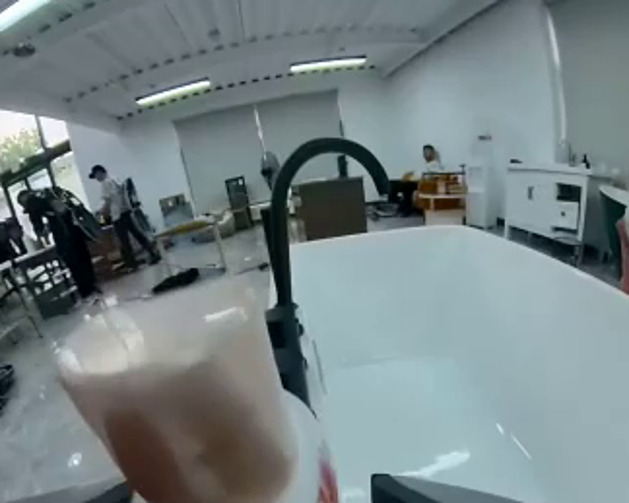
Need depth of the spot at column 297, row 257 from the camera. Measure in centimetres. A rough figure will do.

~105 centimetres

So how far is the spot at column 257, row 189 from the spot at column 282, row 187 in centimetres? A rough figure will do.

~532 centimetres

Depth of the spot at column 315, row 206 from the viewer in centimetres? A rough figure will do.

~215 centimetres

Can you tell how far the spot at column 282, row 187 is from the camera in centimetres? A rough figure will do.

~42 centimetres

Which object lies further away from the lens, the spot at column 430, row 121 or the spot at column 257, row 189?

the spot at column 257, row 189

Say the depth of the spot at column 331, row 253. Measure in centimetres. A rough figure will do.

~107 centimetres

